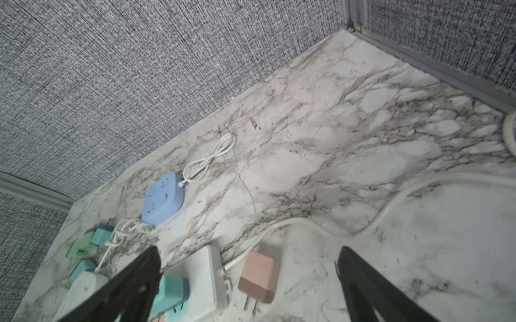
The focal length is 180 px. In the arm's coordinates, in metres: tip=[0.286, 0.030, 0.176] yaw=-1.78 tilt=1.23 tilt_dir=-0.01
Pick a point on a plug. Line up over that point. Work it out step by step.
Plug: pixel (260, 273)
Where the gripper would land: (323, 294)
Offset right in the image ≈ -0.067 m
Offset up in the image ≈ 0.021 m
Image right, in the arm's axes = (cos(yaw), sin(yaw)) = (cos(-1.78), sin(-1.78)) = (-0.208, -0.978)
Image up, in the arm's axes = (-sin(yaw), cos(yaw)) = (0.978, -0.208)
Move = offset right * image right + offset up * image up = -0.067 * (-0.208, -0.978) + 0.021 * (0.978, -0.208) = (0.034, 0.061) m
Goal = tip + move = (0.286, 0.030) + (0.034, 0.061) = (0.320, 0.091) m
Length of the move = sqrt(0.034^2 + 0.061^2) = 0.070 m
Lined up to begin with (within 0.02 m)? 0.070 >= 0.02, so no
